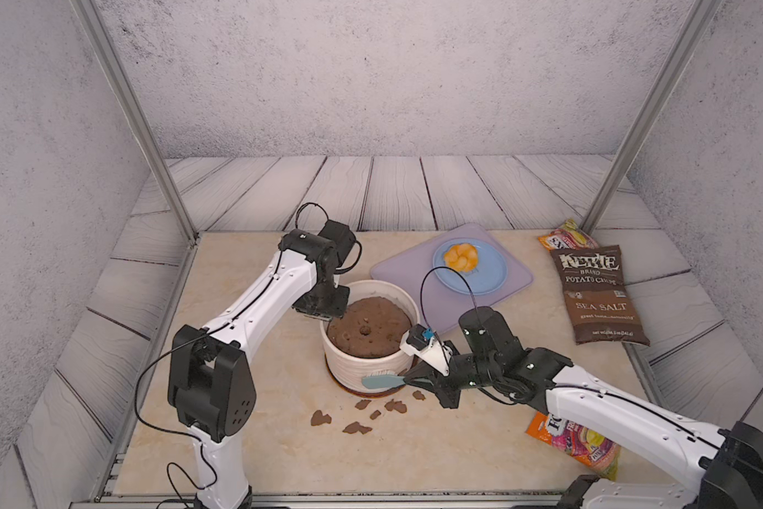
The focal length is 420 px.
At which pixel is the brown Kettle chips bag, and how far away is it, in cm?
(591, 278), 107.3 cm
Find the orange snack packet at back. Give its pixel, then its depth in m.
(568, 235), 1.180 m
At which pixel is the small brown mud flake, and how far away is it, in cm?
(354, 426), 87.0 cm
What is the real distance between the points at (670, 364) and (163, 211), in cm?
130.3
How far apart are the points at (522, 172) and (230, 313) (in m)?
0.89
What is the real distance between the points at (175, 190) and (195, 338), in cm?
78.0
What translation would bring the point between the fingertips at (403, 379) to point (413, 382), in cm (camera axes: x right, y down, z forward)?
1.7, 0.2, -1.4
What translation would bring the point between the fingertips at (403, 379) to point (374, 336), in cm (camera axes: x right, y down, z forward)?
-5.2, -6.0, 11.1
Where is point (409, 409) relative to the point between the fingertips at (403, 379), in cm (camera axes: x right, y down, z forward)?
2.3, 10.0, 12.5
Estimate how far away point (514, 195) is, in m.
1.18
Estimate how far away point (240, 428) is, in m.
0.54
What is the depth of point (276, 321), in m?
0.57
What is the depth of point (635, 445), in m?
0.48
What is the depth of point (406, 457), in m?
0.83
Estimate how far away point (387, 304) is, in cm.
93.2
